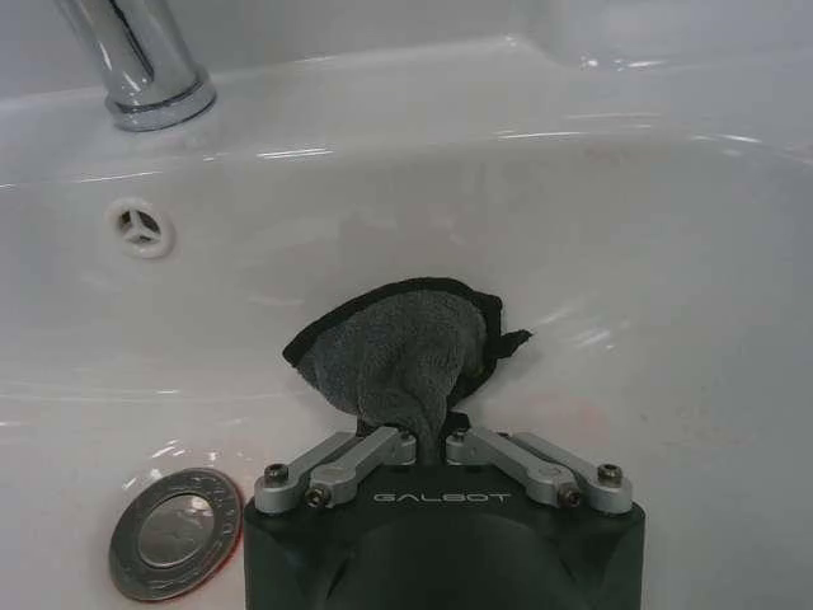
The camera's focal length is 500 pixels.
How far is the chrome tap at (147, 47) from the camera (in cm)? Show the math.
True size ≈ 4.2 cm
Endpoints: (99, 71), (180, 31)
Size in the image = √((180 - 99)² + (71 - 31)²) = 90 px
Depth = focal length × true size / size in the image = 500 × 4.2 / 90 = 23.3 cm
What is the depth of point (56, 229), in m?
0.228
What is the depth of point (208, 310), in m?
0.245
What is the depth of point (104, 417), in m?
0.260
